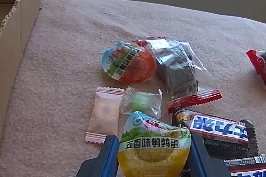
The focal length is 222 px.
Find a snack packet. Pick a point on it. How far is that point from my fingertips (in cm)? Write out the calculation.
Where the fingertips would meet: pixel (153, 141), depth ≈ 13.1 cm
Snack packet: pixel (127, 63), depth ≈ 18.2 cm
Forward = object depth - fingertip depth = 18.2 - 13.1 = 5.1 cm
Right of the fingertips ≈ -2.1 cm
Down from the fingertips ≈ -5.2 cm
Distance = √(forward² + right² + down²) = √(5.1² + (-2.1)² + (-5.2)²) = 7.6 cm
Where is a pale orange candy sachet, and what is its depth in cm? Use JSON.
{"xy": [104, 115], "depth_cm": 15.8}
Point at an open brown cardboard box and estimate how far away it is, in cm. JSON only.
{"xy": [21, 18], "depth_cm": 14.5}
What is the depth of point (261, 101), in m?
0.219
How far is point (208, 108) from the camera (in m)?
0.193
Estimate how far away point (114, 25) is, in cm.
23.1
